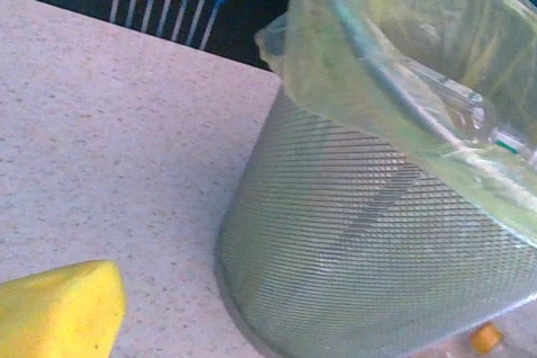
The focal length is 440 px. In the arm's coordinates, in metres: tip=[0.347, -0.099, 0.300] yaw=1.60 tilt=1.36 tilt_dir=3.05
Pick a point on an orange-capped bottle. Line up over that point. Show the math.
Orange-capped bottle: pixel (486, 341)
Spot straight below the gripper: below the image
Offset right in the image ≈ 0.293 m
Offset up in the image ≈ 0.135 m
Image right, in the arm's axes = (cos(yaw), sin(yaw)) = (cos(1.60), sin(1.60)) = (-0.029, 1.000)
Image up, in the arm's axes = (-sin(yaw), cos(yaw)) = (-1.000, -0.029)
Move = offset right · image right + offset up · image up = 0.293 · (-0.029, 1.000) + 0.135 · (-1.000, -0.029) = (-0.143, 0.289) m
Goal = tip + move = (0.347, -0.099) + (-0.143, 0.289) = (0.204, 0.190) m
Distance to move = √((-0.143)² + 0.289²) = 0.322 m
Lined up before the move (within 0.02 m)? 0.322 ≥ 0.02, so no
